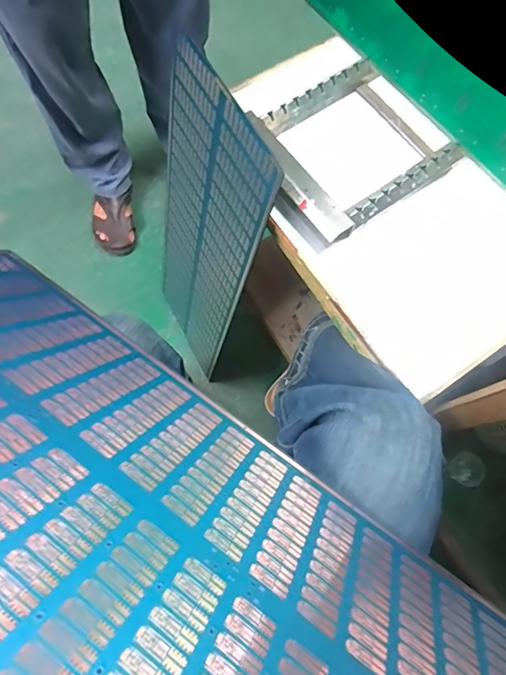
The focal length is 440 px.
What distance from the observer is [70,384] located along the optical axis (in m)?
0.283

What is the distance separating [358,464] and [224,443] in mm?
115

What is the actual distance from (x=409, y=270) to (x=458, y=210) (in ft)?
0.367

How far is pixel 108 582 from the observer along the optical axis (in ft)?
0.634

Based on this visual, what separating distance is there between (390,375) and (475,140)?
0.299 meters

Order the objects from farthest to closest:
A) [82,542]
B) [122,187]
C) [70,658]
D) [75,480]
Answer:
[122,187] > [75,480] > [82,542] > [70,658]

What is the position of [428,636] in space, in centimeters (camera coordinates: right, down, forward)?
(10.4, 17.8, 26.1)

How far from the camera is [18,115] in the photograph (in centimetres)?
111.2

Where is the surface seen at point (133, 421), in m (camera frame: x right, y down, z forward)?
(-0.078, 0.055, 0.287)

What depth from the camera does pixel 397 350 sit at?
0.481 meters

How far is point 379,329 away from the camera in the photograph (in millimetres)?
493

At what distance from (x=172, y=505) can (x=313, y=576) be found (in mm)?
93

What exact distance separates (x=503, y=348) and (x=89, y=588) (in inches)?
19.12

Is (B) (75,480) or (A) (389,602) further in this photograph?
(A) (389,602)

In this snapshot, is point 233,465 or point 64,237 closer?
point 233,465

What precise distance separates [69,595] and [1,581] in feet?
0.088

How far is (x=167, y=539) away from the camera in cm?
22.6

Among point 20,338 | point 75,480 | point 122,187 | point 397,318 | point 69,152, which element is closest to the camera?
point 75,480

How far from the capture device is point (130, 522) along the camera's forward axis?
22.4cm

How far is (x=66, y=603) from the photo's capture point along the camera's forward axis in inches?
7.00

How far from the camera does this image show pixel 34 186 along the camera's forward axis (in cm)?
110.1

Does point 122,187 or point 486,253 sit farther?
point 122,187

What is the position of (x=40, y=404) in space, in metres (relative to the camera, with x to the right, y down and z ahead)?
(-0.123, 0.039, 0.253)
